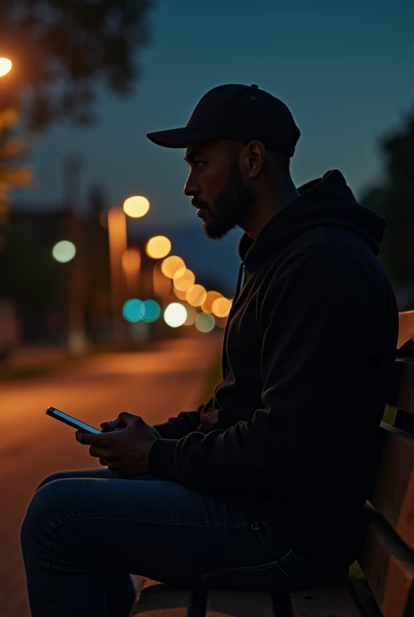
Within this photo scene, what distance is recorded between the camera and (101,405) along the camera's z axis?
1833 centimetres

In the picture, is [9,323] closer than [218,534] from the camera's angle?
No

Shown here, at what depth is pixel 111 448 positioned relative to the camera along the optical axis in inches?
123

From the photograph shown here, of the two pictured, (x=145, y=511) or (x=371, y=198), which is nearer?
(x=145, y=511)

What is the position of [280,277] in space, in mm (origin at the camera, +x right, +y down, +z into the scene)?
(186, -79, 2863)

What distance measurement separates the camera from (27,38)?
31.6 m

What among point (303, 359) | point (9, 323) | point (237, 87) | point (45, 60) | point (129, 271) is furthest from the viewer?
point (129, 271)

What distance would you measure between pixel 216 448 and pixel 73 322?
44913mm

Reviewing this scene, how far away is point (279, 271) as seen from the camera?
290 centimetres

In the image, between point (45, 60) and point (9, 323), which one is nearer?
point (45, 60)

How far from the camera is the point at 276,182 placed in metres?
3.24

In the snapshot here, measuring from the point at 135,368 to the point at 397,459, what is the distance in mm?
30662

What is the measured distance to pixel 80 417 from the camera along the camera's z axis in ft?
53.5

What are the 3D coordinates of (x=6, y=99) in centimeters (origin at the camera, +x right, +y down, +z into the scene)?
(-564, -587, 3166)

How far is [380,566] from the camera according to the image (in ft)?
8.75

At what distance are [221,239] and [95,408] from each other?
14547 millimetres

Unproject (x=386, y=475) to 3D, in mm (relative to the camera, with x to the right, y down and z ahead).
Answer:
(462, 431, 2898)

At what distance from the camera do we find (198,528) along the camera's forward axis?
9.51 feet

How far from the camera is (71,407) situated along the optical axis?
1815 centimetres

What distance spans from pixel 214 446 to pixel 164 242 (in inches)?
2135

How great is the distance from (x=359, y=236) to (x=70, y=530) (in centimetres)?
110

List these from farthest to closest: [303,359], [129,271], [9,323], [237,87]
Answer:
[129,271] > [9,323] > [237,87] > [303,359]

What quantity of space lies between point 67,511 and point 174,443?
0.35 metres
